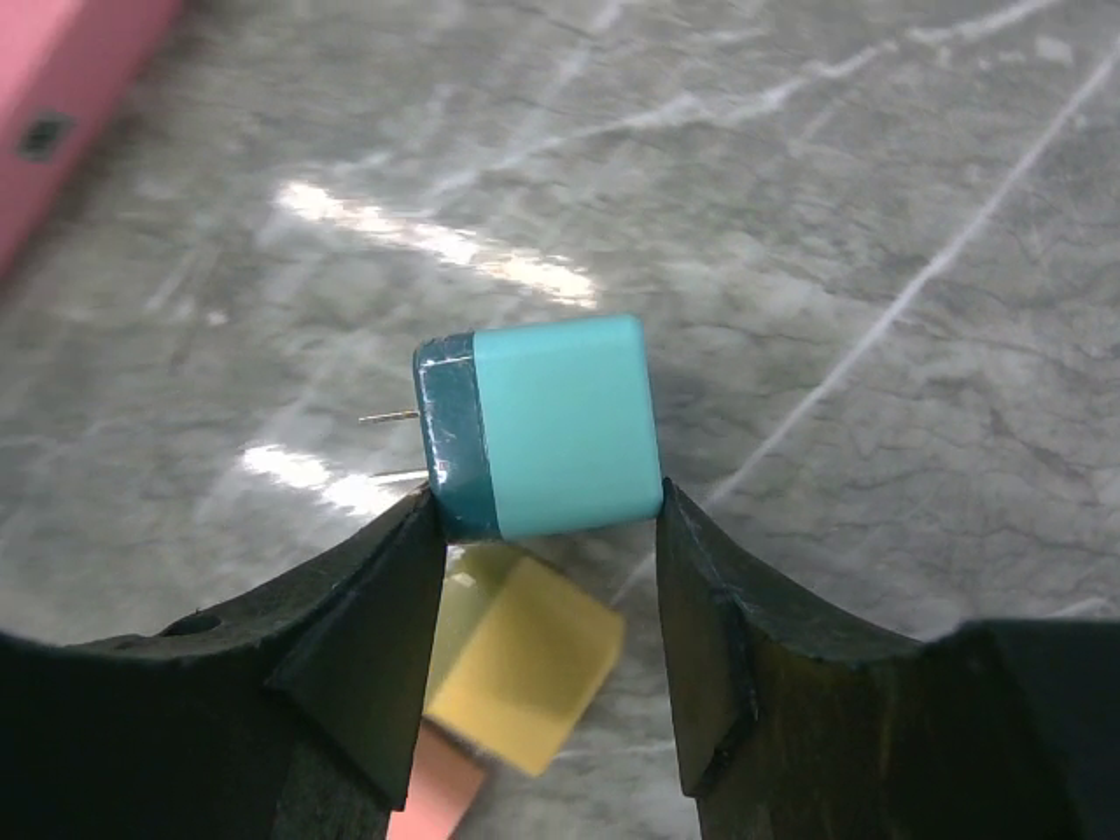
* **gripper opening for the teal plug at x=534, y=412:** 4 centimeters
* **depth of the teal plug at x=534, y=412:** 13 centimeters
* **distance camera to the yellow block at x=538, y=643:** 16 centimeters
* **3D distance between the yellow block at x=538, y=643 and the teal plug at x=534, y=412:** 6 centimeters
